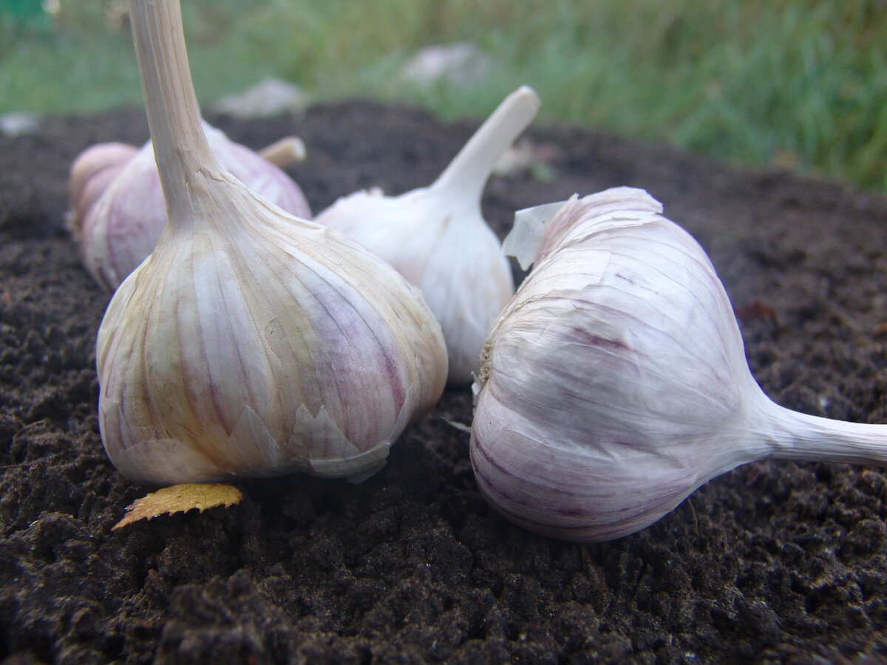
What's the biggest dimension of the dry yellow leaf at pixel (x=180, y=501)?
A) 0.021 m B) 0.067 m C) 0.118 m D) 0.037 m
A) 0.021 m

